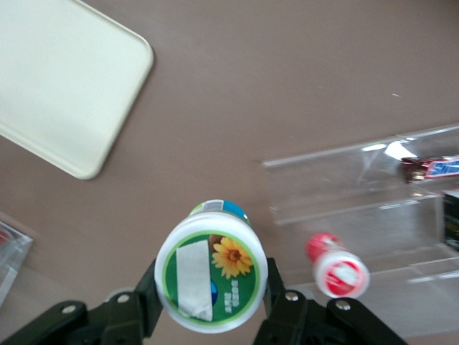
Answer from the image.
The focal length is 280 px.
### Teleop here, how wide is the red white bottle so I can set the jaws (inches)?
2.1

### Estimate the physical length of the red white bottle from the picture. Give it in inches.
3.9

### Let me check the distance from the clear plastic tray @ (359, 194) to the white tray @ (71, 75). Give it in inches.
21.0

